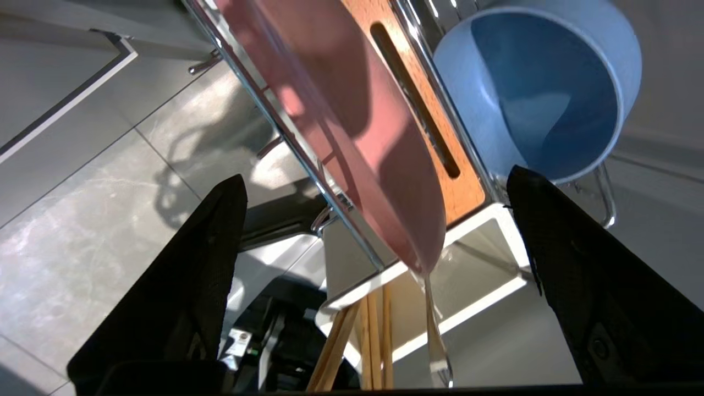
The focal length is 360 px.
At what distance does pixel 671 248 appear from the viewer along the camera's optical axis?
246 mm

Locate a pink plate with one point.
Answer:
(352, 110)

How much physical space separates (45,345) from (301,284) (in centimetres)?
73.9

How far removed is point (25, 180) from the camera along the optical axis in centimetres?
73.6

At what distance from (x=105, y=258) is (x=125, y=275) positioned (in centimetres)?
5.8

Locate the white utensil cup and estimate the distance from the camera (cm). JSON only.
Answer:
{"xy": [495, 258], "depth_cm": 27.3}

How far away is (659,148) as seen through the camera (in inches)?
12.25

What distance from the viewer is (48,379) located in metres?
0.907

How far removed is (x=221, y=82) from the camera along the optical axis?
0.720 m

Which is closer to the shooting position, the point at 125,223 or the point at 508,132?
the point at 508,132

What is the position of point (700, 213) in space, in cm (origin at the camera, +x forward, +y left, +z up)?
(25.7, -25.5, -0.9)

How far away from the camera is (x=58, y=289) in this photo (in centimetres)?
83.1

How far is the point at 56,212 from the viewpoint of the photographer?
0.773 meters

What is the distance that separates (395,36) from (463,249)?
6.82 inches

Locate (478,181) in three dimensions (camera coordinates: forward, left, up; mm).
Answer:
(231, -83, 13)

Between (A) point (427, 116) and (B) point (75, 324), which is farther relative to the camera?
(B) point (75, 324)

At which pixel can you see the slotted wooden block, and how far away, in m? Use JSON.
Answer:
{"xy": [440, 138], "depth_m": 0.220}

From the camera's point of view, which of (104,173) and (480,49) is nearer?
(480,49)

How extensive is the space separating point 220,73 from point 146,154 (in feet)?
0.776

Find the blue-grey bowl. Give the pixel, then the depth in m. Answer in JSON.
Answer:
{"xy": [539, 93], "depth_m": 0.218}

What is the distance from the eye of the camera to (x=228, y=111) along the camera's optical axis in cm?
74.1
